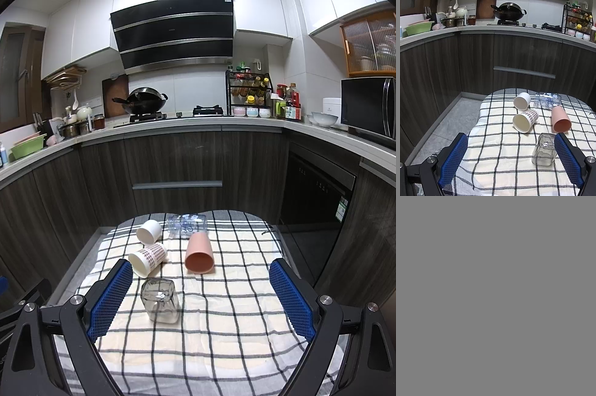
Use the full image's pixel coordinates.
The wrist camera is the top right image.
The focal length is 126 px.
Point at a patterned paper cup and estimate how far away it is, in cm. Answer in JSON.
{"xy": [525, 121], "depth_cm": 42.8}
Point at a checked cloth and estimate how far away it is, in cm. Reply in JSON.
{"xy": [504, 158], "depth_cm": 35.7}
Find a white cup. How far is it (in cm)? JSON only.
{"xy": [522, 101], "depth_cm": 54.4}
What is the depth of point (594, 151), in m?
0.375
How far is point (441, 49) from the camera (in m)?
0.874
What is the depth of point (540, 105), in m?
0.596
